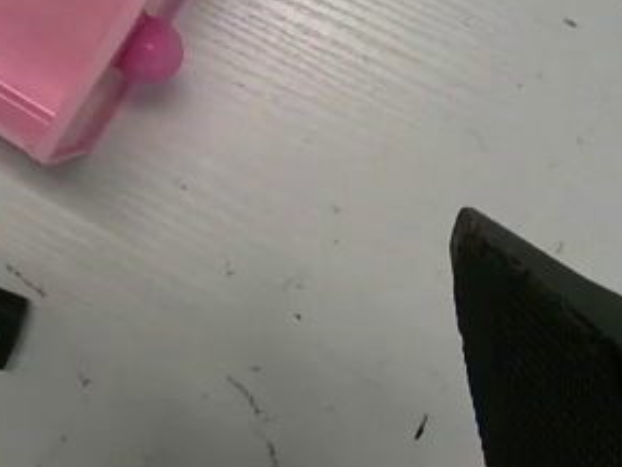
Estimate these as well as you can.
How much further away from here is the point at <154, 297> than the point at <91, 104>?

2.5 inches

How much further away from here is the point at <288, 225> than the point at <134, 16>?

3.4 inches

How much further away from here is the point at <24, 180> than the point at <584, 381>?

6.7 inches

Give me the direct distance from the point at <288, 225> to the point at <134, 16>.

4.1 inches

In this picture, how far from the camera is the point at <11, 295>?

10.4 inches

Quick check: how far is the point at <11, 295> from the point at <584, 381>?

8.2 inches

